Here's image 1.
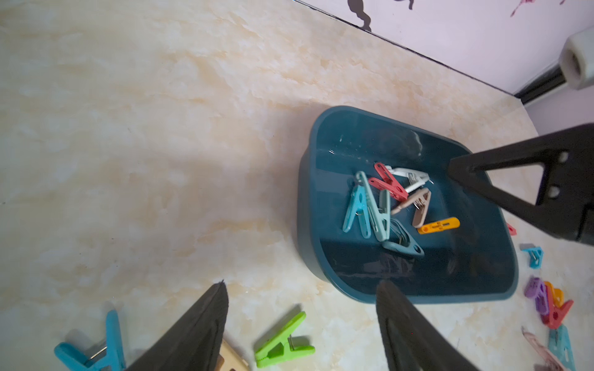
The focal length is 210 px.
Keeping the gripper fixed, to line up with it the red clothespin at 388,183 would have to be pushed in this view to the left.
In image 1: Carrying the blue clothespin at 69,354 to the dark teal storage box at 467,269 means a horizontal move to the right in the frame.
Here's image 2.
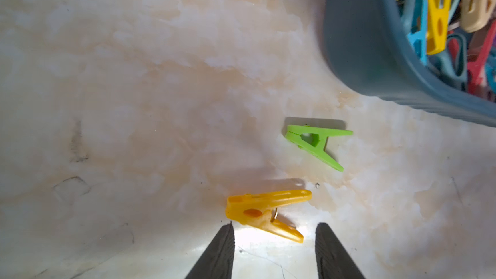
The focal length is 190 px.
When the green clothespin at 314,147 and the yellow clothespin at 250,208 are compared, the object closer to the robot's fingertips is the yellow clothespin.
